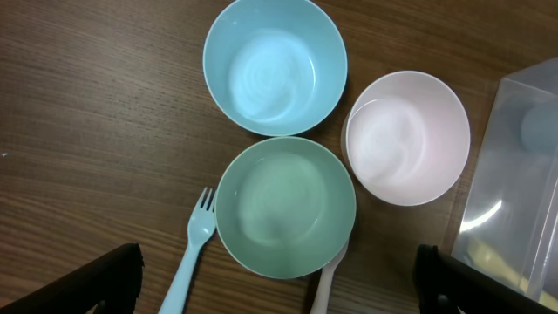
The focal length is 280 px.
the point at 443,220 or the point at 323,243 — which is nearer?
the point at 323,243

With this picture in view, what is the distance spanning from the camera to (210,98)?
0.887ft

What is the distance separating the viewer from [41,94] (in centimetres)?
25.1

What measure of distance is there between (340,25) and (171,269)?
292 millimetres

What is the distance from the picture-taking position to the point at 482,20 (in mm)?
307

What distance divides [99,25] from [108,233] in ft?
0.627

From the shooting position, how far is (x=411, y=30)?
0.972 ft

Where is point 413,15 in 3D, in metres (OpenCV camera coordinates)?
(0.142, -0.150, 0.296)

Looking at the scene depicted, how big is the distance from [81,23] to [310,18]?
0.680 ft

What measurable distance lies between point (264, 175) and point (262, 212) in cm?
3.6

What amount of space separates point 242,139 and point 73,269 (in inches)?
7.73

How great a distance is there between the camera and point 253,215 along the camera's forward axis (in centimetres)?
27.7

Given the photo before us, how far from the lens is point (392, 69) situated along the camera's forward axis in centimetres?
29.4

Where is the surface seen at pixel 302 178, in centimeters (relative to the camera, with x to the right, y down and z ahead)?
(2.3, 2.0, 28.2)

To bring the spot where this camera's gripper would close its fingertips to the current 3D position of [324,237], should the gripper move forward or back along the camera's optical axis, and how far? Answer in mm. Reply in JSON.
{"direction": "forward", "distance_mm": 168}

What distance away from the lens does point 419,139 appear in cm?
29.6

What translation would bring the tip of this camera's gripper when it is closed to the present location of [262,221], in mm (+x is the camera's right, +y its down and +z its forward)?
(-15, 28, 183)

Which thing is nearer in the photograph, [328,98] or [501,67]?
[328,98]

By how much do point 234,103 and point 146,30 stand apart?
105mm

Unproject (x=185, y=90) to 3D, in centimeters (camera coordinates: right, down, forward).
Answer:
(-8.9, -6.4, 26.7)

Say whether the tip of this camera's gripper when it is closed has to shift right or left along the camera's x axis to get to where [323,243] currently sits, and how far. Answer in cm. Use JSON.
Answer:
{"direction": "right", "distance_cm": 4.1}

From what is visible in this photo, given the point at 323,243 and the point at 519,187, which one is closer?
the point at 323,243

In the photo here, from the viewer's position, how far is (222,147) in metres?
0.272

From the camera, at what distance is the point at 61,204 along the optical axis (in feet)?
0.835

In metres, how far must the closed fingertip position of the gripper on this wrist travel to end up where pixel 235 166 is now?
0.150
